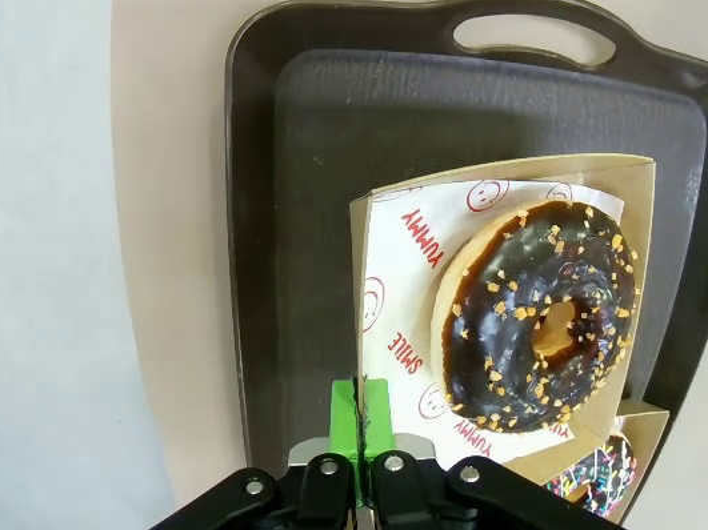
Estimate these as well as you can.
Q: How much distance separates the camera from the spot at pixel [6, 504]? Tell me briefly.
A: The spot at pixel [6, 504] is at a depth of 1406mm.
Q: how far behind the spot at pixel [430, 221], depth-wise, is the spot at pixel [687, 344]? Answer in a sentence.
A: The additional distance from the camera to the spot at pixel [687, 344], beyond the spot at pixel [430, 221], is 112mm.
Q: Report the depth value at the spot at pixel [299, 420]. Tell me briefly.
A: The camera depth at the spot at pixel [299, 420] is 286mm.
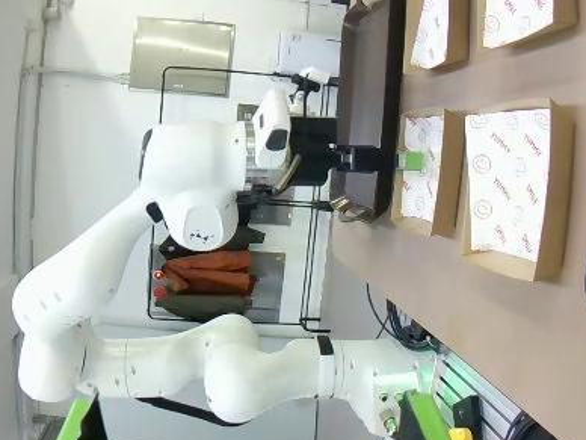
Q: How much distance separates the camera from the spot at pixel [322, 59]? Tell me briefly.
A: The spot at pixel [322, 59] is at a depth of 4501mm.
Q: Report the depth value at the spot at pixel [394, 357]. Tell me briefly.
A: The camera depth at the spot at pixel [394, 357] is 963mm.
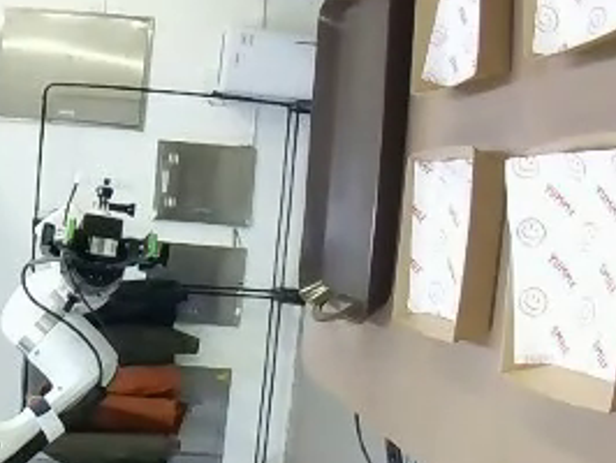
Q: How much distance separates the camera from the spot at pixel [445, 218]? Tell me briefly.
A: The spot at pixel [445, 218] is at a depth of 664mm.
Q: Report the depth value at the spot at pixel [225, 188]. Tell me briefly.
A: The camera depth at the spot at pixel [225, 188] is 4536mm.
